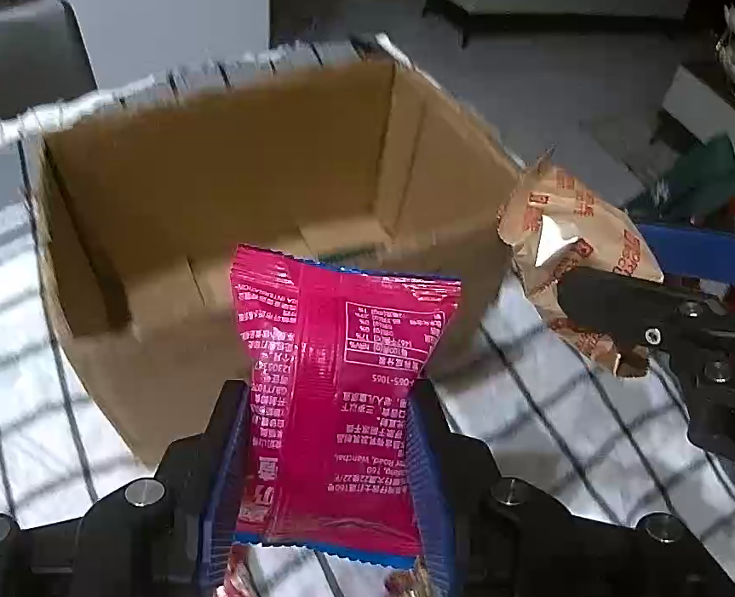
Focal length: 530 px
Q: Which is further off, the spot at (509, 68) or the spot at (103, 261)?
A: spot at (509, 68)
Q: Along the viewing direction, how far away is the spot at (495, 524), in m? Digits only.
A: 0.076
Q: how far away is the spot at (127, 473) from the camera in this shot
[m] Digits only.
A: 0.283
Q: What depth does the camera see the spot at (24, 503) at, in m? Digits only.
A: 0.258
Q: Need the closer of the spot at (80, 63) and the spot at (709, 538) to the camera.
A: spot at (709, 538)
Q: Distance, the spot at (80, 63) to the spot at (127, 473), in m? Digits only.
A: 0.492
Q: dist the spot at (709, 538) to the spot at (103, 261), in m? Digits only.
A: 0.477
